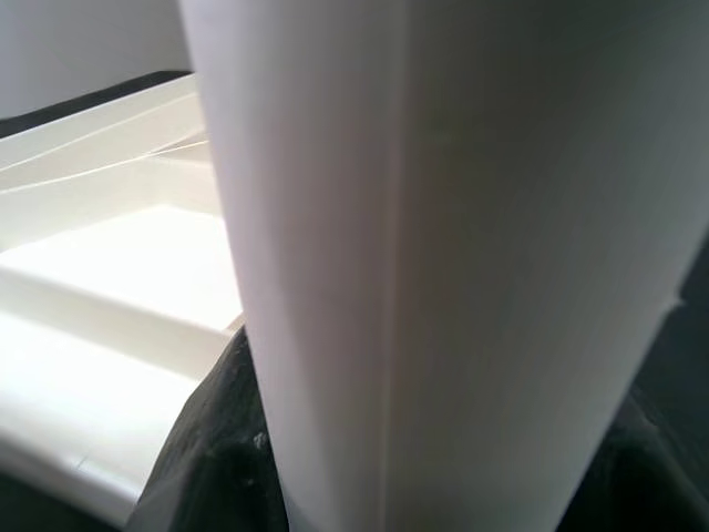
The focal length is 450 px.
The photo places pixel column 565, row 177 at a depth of 45mm.
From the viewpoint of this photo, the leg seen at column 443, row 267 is 50mm away.
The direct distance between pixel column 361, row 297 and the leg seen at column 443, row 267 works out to 10mm.
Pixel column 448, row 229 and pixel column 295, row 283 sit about 20mm from each other.
